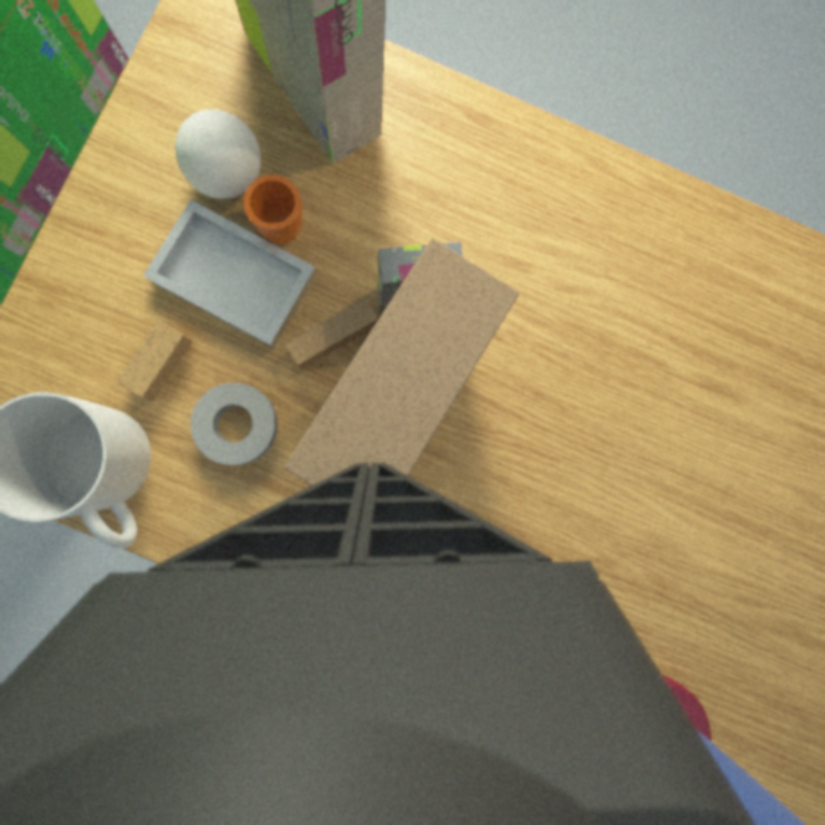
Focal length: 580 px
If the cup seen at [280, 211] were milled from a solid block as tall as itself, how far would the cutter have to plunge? 4 cm
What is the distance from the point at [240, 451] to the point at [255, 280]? 15 cm
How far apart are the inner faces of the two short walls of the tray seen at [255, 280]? 10 cm
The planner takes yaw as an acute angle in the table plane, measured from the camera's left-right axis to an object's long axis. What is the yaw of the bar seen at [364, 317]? 31 deg
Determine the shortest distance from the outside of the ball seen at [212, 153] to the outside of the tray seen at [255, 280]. 1 cm
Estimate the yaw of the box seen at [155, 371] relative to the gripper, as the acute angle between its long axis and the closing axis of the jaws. 58 deg
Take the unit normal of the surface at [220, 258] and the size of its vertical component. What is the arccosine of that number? 0 deg
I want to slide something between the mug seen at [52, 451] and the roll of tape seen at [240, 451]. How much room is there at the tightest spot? 4 cm
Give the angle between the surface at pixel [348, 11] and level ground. 90 deg
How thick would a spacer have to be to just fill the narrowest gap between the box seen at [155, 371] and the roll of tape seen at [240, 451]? 4 cm
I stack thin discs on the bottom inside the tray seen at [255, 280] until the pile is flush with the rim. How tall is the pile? 1 cm
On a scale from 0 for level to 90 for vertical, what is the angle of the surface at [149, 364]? 0 deg
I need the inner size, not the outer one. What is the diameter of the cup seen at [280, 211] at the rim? 4 cm
